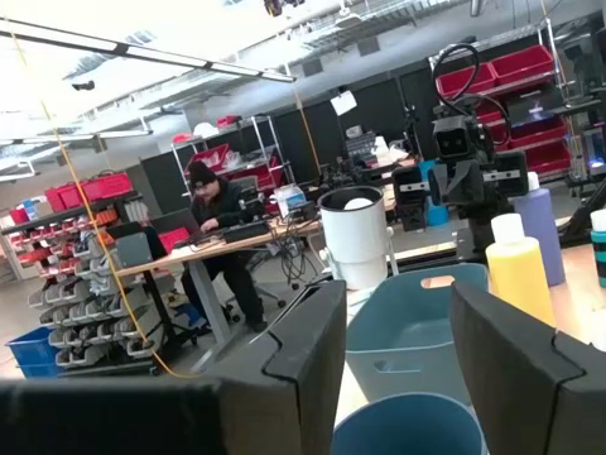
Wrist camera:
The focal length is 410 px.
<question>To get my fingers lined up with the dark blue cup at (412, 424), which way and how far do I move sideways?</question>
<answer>0.018 m right</answer>
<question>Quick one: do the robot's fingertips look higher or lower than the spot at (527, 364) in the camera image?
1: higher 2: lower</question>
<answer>1</answer>
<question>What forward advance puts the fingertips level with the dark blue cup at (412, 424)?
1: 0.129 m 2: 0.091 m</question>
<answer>2</answer>
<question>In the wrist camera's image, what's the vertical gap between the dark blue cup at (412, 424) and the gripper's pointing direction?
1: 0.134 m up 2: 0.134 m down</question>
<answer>2</answer>
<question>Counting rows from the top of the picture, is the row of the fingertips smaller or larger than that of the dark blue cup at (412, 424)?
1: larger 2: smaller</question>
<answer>2</answer>
